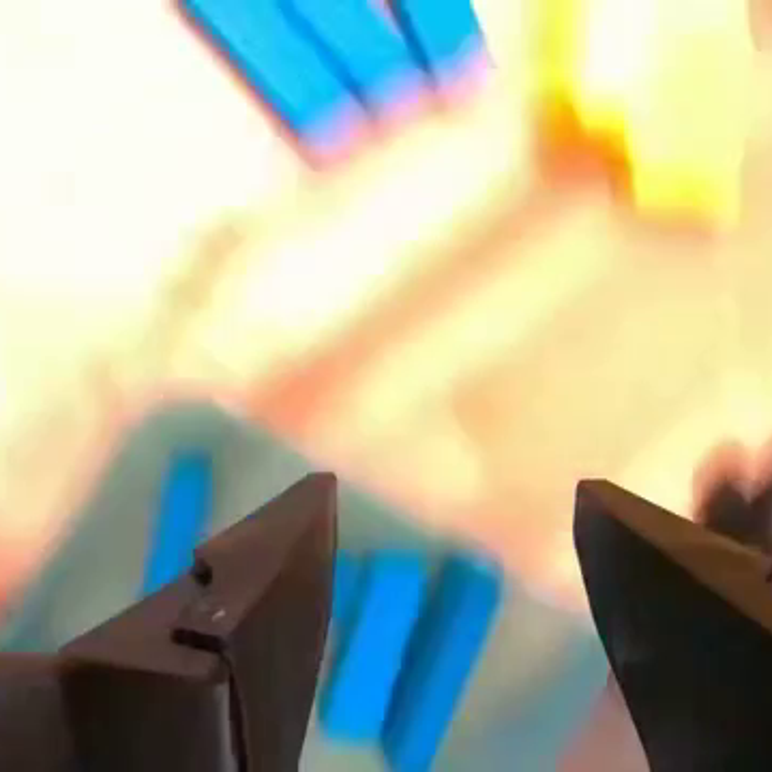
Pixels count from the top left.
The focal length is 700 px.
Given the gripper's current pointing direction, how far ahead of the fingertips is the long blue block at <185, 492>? 13.4 cm.
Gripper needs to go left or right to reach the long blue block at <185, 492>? Left.
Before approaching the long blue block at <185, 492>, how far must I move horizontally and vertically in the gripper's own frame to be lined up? Left by 8.7 cm, then down by 6.8 cm.
